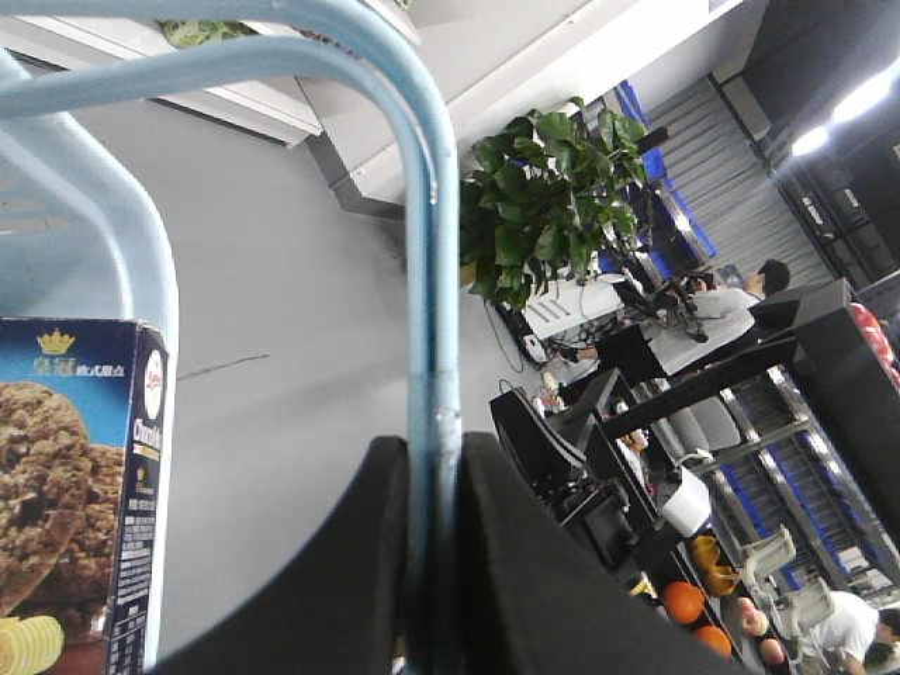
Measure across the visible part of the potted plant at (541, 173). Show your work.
Physical size ≈ 74.7 cm
Edge pixels: (513, 120), (589, 264)
Apparent size = √((589 − 513)² + (264 − 120)²) = 163 px
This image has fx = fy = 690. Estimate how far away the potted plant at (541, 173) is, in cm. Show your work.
Depth = focal length × physical size ÷ apparent size = 690 × 74.7 ÷ 163 = 316.2 cm
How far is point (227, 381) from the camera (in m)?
1.798
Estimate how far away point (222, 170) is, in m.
2.354
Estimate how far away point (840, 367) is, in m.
1.281
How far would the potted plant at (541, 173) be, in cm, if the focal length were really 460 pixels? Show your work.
Depth = focal length × physical size ÷ apparent size = 460 × 74.7 ÷ 163 = 210.8 cm
